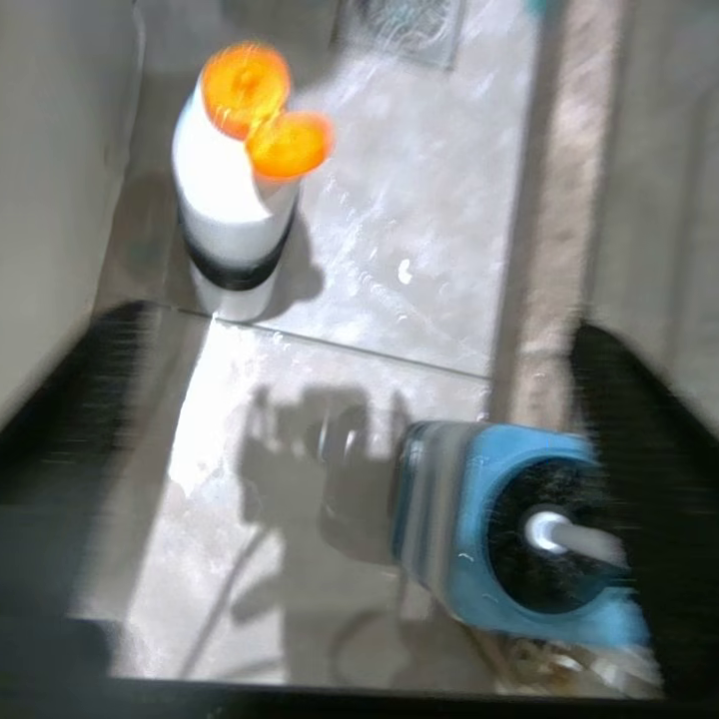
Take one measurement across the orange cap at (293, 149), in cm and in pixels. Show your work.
Physical size ~ 2.3 cm
Edge pixels: (277, 116), (305, 173)
Size in pixels = sqrt((305 - 277)**2 + (173 - 116)**2) = 64 px
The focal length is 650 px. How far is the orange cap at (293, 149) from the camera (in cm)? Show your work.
Distance = focal length * physical size / size in pixels = 650 * 2.3 / 64 = 23.4 cm
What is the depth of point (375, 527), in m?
0.492
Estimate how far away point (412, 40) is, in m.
0.526
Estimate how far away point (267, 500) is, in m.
0.489
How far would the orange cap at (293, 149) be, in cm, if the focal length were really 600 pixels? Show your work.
Distance = focal length * physical size / size in pixels = 600 * 2.3 / 64 = 21.6 cm
